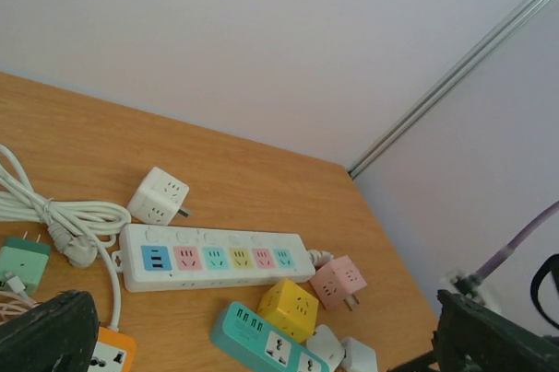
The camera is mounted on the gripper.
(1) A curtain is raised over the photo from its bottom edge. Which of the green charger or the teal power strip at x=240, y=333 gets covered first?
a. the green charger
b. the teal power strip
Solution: b
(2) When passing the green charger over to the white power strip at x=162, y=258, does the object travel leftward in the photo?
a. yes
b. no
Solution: b
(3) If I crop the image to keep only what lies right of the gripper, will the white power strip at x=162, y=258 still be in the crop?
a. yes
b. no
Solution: b
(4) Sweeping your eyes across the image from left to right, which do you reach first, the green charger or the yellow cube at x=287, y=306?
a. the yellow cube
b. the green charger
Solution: b
